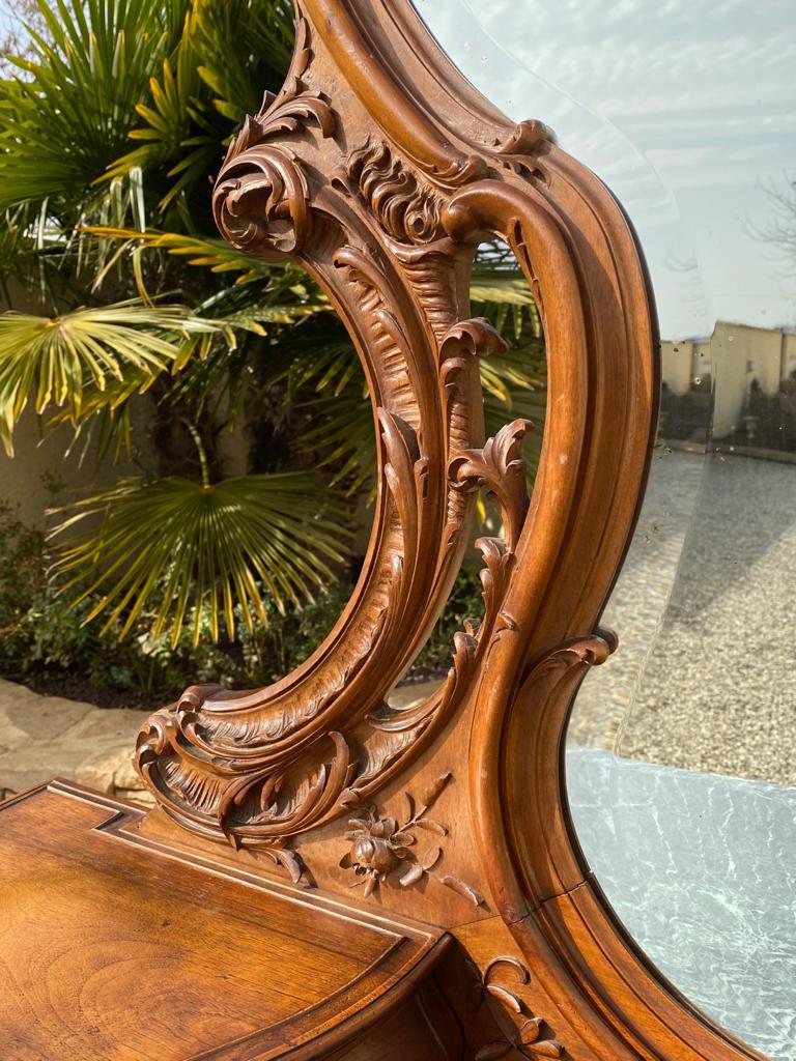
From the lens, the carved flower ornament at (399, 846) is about 117.5 centimetres away.
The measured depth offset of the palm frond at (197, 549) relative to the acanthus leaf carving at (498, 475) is 151.5 centimetres.
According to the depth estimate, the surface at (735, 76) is 108.5 centimetres from the camera.
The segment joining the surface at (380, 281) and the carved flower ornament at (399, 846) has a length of 44.3 centimetres.
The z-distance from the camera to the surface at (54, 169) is 271.2 centimetres.
